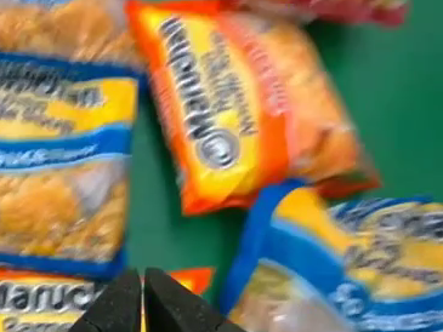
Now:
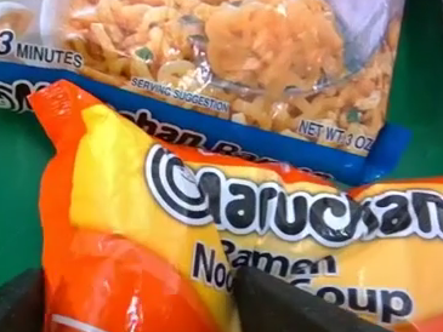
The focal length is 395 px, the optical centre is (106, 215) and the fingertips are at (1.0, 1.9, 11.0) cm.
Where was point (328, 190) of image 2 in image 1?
[78, 283]
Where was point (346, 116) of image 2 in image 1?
[90, 241]
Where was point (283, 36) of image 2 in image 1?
[41, 206]
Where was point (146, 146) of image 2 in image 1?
out of view
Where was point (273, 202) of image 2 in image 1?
[45, 293]
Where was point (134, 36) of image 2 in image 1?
out of view
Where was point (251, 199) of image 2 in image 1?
[28, 293]
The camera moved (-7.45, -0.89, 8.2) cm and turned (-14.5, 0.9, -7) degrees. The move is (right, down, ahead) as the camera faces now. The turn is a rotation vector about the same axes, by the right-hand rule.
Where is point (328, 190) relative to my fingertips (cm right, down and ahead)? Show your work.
Match in image 1: (78, 283)
Lens distortion: small
Corrected for the turn = (78, 283) rotated by (14.5, -0.9, 7) degrees = (70, 178)
Shift in x = 70 - 328 = -258 px
Pixels from centre = 70 - 106 = -36 px
Depth = (focal length * move right - pixels from centre * move ahead) / shift = (395 * (-7.45) - (-36) * 8.2) / (-258) = (-2942.75 - (-295.2)) / (-258) = -2647.55 / (-258) = 10.3 cm
Right of the camera = (x - centre x) * depth / focal length = (328 - 106) * 10.3 / 395 = 5.8 cm
Down from the camera = (y - centre y) * depth / focal length = (190 - 215) * 10.3 / 395 = -0.7 cm
Offset = (right, down, depth) - fingertips = (5.8, -0.7, 10.3) - (1.0, 1.9, 11.0) = (4.8, -2.6, -0.7) cm
Between the fingers? no
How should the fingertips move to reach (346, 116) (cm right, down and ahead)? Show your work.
Match in image 1: (90, 241)
Lens distortion: small
Corrected for the turn = (90, 241) rotated by (14.5, -0.9, 7) degrees = (87, 138)
Shift in x = 87 - 346 = -259 px
Pixels from centre = 87 - 106 = -19 px
Depth = (focal length * move right - pixels from centre * move ahead) / shift = (395 * (-7.45) - (-19) * 8.2) / (-259) = (-2942.75 - (-155.8)) / (-259) = -2786.95 / (-259) = 10.8 cm
Right of the camera = (x - centre x) * depth / focal length = (346 - 106) * 10.8 / 395 = 6.6 cm
Down from the camera = (y - centre y) * depth / focal length = (116 - 215) * 10.8 / 395 = -2.7 cm
Offset = (right, down, depth) - fingertips = (6.6, -2.7, 10.8) - (1.0, 1.9, 11.0) = (5.6, -4.6, -0.2) cm
Between the fingers? no
